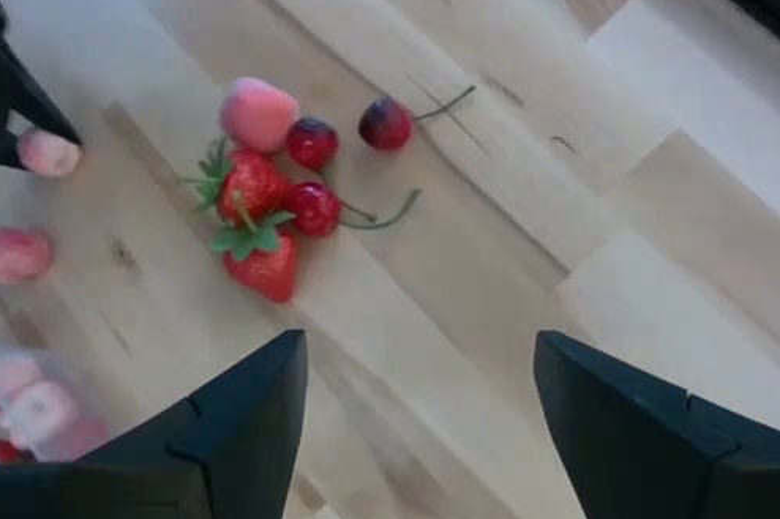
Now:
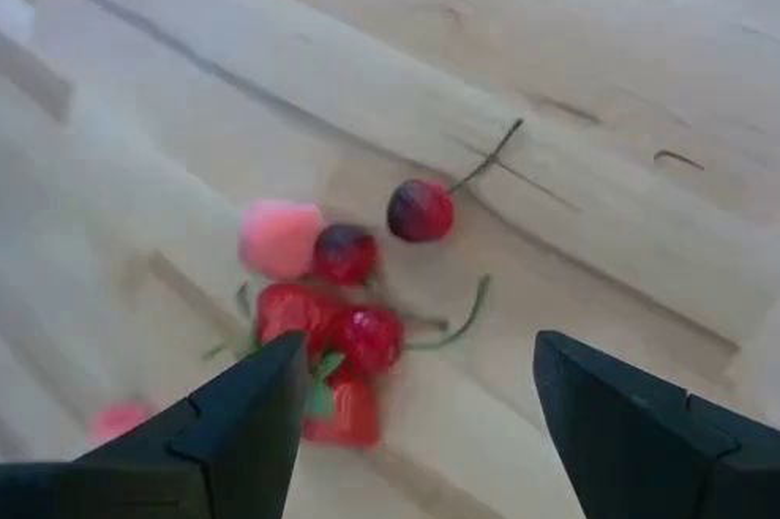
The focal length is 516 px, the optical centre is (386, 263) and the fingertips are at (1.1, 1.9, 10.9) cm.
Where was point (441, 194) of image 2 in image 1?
[406, 118]
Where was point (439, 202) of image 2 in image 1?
[403, 122]
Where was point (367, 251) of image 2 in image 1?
[331, 145]
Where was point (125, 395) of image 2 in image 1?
[27, 227]
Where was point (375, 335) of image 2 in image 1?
[322, 207]
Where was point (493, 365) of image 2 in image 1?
[403, 257]
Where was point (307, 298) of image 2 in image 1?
[270, 167]
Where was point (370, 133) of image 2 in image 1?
[357, 62]
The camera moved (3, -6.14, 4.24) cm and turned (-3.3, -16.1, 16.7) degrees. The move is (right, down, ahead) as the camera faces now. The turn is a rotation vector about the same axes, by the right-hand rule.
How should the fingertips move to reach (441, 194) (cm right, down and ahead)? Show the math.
Match in image 1: (406, 118)
Lens distortion: small
With the camera's turn undone = (406, 118) rotated by (3.3, 16.1, -16.7) degrees = (506, 58)
Shift in y = 58 - 194 = -136 px
Pixels from centre = 58 - 263 = -205 px
Depth = (focal length * move down - pixels from centre * move ahead) / shift = (516 * (-6.14) - (-205) * 4.24) / (-136) = (-3168.24 - (-869.2)) / (-136) = -2299.04 / (-136) = 16.9 cm
Right of the camera = (x - centre x) * depth / focal length = (441 - 386) * 16.9 / 516 = 1.8 cm
Down from the camera = (y - centre y) * depth / focal length = (194 - 263) * 16.9 / 516 = -2.3 cm
From the fingertips = (right, down, depth) - fingertips = (1.8, -2.3, 16.9) - (1.1, 1.9, 10.9) = (0.7, -4.2, 6.0) cm
Would the fingertips close on that exact spot? no
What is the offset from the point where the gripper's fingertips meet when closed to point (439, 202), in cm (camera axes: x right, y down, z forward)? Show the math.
Match in image 1: (403, 122)
Lens distortion: small
With the camera's turn undone = (403, 122) rotated by (3.3, 16.1, -16.7) degrees = (504, 63)
Shift in y = 63 - 202 = -139 px
Pixels from centre = 63 - 263 = -200 px
Depth = (focal length * move down - pixels from centre * move ahead) / shift = (516 * (-6.14) - (-200) * 4.24) / (-139) = (-3168.24 - (-848)) / (-139) = -2320.24 / (-139) = 16.7 cm
Right of the camera = (x - centre x) * depth / focal length = (439 - 386) * 16.7 / 516 = 1.7 cm
Down from the camera = (y - centre y) * depth / focal length = (202 - 263) * 16.7 / 516 = -2.0 cm
From the fingertips = (right, down, depth) - fingertips = (1.7, -2.0, 16.7) - (1.1, 1.9, 10.9) = (0.6, -3.9, 5.8) cm
Would the fingertips close on that exact spot? no
